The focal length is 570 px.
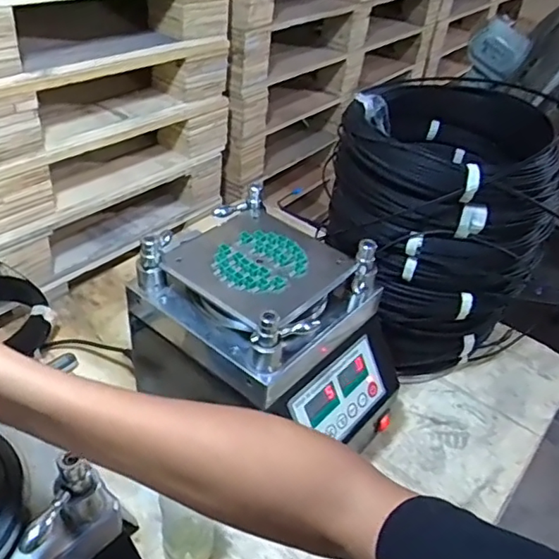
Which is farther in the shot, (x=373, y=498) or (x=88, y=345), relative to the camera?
(x=88, y=345)

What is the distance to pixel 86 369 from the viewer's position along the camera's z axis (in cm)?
86.0

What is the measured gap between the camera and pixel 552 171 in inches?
28.60

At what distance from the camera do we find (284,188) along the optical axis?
1.700 m

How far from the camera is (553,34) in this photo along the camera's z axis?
1.279 meters

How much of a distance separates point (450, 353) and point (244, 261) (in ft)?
1.392

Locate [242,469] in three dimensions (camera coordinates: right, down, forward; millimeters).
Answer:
(-22, 114, 336)

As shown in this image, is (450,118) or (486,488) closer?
(486,488)

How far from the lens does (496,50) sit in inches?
57.63

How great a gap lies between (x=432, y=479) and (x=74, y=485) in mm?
529

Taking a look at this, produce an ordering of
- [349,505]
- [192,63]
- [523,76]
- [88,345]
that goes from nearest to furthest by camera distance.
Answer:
1. [349,505]
2. [88,345]
3. [192,63]
4. [523,76]

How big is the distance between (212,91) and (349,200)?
537mm

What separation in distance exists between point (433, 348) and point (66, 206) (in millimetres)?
699

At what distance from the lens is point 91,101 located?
1.095 metres

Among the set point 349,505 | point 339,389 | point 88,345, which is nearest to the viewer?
point 349,505

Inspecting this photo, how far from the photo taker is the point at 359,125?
76.5 cm

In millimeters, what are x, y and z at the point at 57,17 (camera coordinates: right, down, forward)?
(-412, -486, 1063)

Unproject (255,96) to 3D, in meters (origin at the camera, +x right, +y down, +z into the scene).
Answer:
(-0.055, -0.415, 1.300)

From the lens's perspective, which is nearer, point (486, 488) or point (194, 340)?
point (194, 340)

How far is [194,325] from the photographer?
0.618 metres

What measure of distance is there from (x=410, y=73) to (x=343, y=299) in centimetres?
149.3

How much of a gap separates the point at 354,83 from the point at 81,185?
857mm

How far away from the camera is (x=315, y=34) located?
1561 mm
